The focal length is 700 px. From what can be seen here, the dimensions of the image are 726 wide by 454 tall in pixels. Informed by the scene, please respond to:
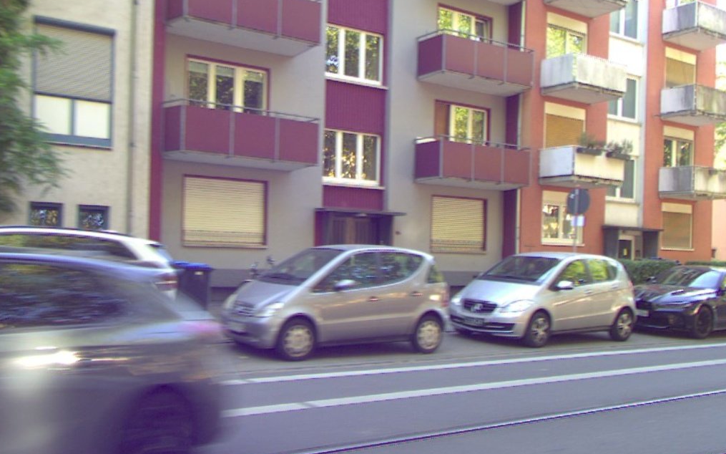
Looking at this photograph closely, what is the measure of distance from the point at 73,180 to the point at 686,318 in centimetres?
1291

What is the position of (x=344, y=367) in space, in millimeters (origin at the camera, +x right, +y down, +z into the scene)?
(-241, 1661, 8677)

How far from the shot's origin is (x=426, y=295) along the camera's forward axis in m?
11.2

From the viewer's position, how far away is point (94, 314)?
3914 millimetres

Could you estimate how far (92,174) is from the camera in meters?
14.4

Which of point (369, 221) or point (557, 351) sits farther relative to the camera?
point (369, 221)

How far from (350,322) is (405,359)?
1.09 metres

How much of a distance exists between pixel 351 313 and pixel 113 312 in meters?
6.52

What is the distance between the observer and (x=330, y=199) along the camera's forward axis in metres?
19.1

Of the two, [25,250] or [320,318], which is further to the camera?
[320,318]

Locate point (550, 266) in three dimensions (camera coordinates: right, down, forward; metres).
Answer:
(3.27, 0.68, 13.09)

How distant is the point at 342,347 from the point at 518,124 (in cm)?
1403

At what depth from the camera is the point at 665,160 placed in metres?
27.1

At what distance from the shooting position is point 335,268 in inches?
400

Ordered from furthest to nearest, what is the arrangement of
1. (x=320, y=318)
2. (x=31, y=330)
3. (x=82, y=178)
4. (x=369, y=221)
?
(x=369, y=221)
(x=82, y=178)
(x=320, y=318)
(x=31, y=330)

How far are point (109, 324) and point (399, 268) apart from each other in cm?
735

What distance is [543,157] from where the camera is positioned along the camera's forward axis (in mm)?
23004

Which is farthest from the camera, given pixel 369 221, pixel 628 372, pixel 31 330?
pixel 369 221

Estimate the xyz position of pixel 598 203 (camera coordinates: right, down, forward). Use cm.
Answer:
(791, -75, 2553)

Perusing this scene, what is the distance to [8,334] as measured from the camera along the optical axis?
3570mm

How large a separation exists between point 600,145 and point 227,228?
12618mm

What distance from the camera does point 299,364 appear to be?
28.4 ft

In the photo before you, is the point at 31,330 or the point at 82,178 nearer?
the point at 31,330
